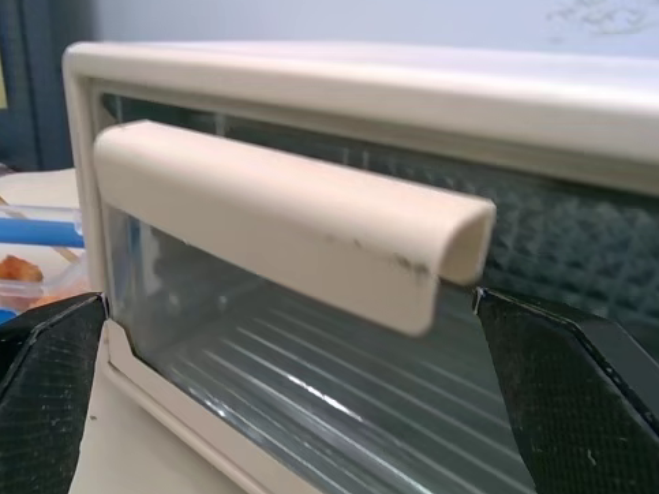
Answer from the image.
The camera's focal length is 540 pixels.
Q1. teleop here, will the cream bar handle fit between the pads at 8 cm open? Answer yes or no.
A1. yes

